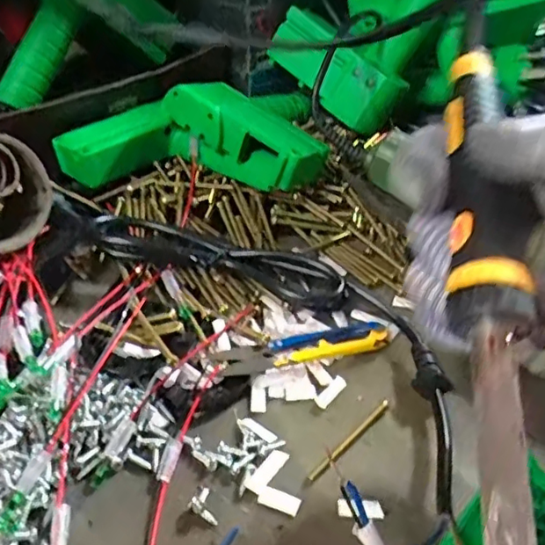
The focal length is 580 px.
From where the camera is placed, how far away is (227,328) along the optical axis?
322 mm

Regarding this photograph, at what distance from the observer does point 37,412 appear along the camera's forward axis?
27.2cm

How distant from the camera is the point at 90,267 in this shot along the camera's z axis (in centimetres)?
36.3

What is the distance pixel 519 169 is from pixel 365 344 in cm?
15.1

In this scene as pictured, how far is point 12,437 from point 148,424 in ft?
0.200

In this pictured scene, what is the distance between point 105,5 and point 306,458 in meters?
0.403

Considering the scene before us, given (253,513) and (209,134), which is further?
(209,134)

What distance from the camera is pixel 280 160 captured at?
378 millimetres

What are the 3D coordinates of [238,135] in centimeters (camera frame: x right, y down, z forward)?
(-2.2, -9.1, 38.4)

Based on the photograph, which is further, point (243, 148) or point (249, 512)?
point (243, 148)

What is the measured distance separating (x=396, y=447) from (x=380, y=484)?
2.3cm

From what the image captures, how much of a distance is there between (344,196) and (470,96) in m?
0.206

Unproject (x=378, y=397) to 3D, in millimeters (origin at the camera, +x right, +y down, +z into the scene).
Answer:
(54, 64, 295)

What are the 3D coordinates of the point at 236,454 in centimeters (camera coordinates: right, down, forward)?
(-1.7, 8.5, 26.8)

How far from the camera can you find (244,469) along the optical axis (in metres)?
0.262

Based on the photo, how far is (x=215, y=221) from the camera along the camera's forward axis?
0.390 m

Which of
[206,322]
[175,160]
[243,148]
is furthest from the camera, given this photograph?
[175,160]

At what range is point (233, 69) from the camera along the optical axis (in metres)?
0.512

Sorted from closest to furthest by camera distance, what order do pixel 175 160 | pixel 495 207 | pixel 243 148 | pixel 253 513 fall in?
1. pixel 495 207
2. pixel 253 513
3. pixel 243 148
4. pixel 175 160

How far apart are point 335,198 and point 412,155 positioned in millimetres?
204

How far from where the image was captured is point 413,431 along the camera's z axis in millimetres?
283

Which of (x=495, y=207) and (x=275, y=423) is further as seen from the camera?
(x=275, y=423)

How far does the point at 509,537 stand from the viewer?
0.451 feet
